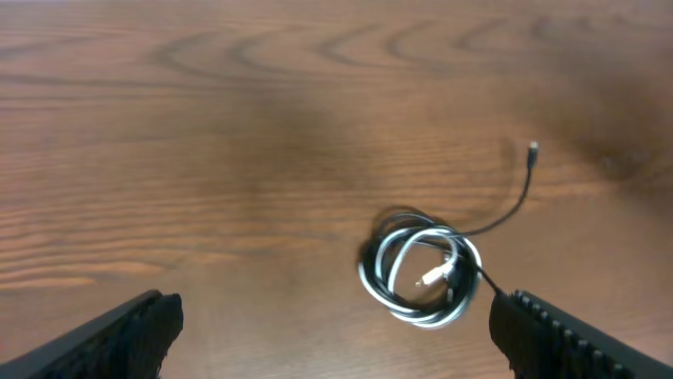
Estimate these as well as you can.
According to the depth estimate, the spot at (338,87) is 43.1 cm from the camera.
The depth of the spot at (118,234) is 33.7 cm.
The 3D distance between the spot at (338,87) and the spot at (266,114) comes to 9.7 cm.
